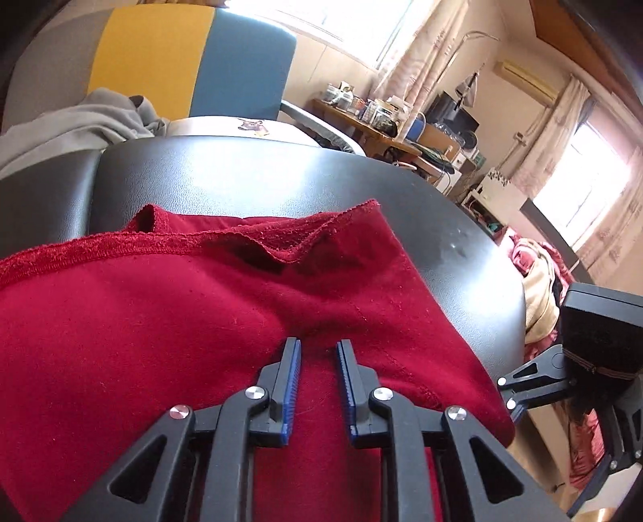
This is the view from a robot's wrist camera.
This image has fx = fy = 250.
the spot at (521, 214) depth from viewpoint (centimeters): 198.0
the spot at (471, 111) depth value (centimeters): 193.0
measured depth of the spot at (255, 293) (centimeters): 13.6
viewer distance to the spot at (188, 361) (centimeters): 9.8
Distance (the spot at (521, 214), the spot at (255, 293)) (centimeters): 306.2
